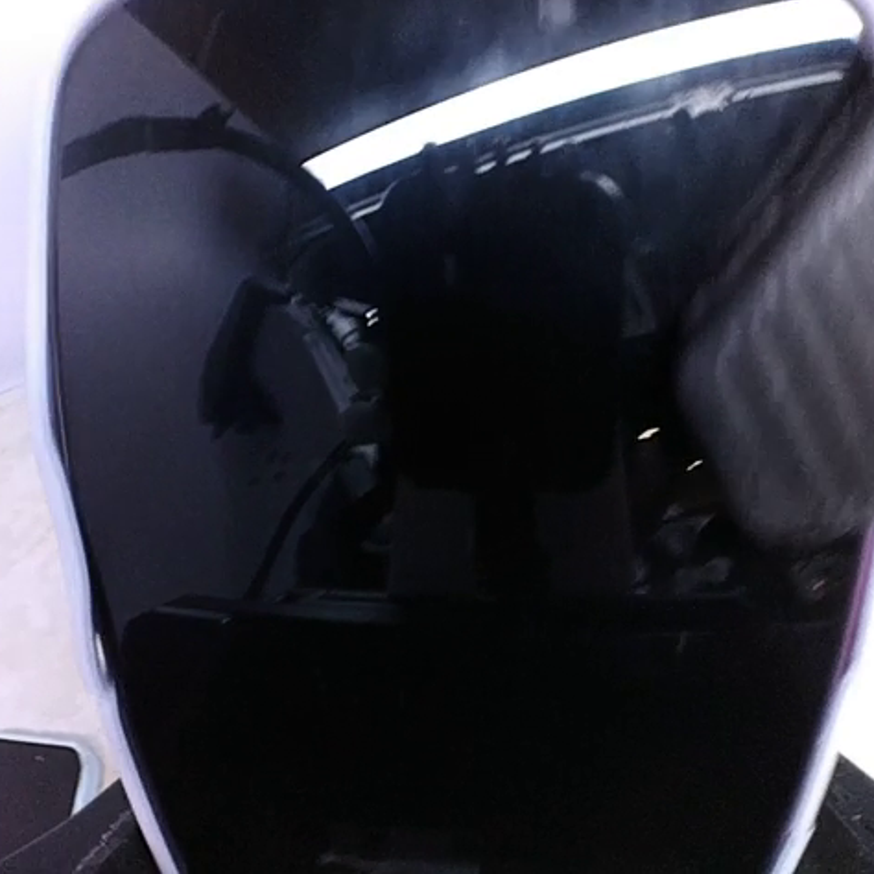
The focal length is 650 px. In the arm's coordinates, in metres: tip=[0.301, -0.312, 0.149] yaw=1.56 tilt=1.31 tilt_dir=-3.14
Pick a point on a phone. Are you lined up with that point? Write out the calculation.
Phone: pixel (28, 780)
Going straight down, the gripper lands at: (484, 754)
Offset right in the picture ≈ -0.205 m
Offset up in the picture ≈ 0.021 m (measured in the arm's xy plane; from this camera angle, the point appears below the landing spot)
Picture right, in the arm's axes = (cos(yaw), sin(yaw)) = (cos(1.56), sin(1.56)) = (0.011, 1.000)
Picture up, in the arm's axes = (-sin(yaw), cos(yaw)) = (-1.000, 0.011)
Move = offset right * picture right + offset up * picture up = -0.205 * (0.011, 1.000) + 0.021 * (-1.000, 0.011) = (-0.023, -0.205) m
Target = tip + move = (0.301, -0.312) + (-0.023, -0.205) = (0.278, -0.517) m
Distance to move = sqrt((-0.023)^2 + (-0.205)^2) = 0.206 m
Lined up (within 0.02 m)? 0.206 >= 0.02, so no
